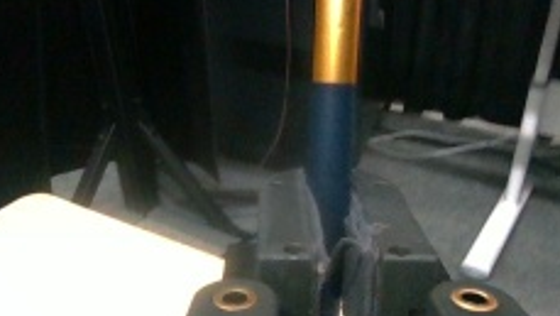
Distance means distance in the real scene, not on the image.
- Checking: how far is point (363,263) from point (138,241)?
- 44.9 cm
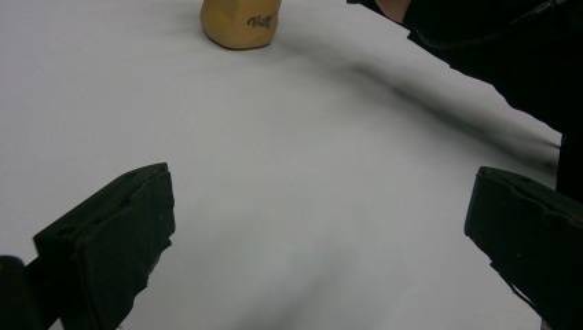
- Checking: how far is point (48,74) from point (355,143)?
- 24.6 cm
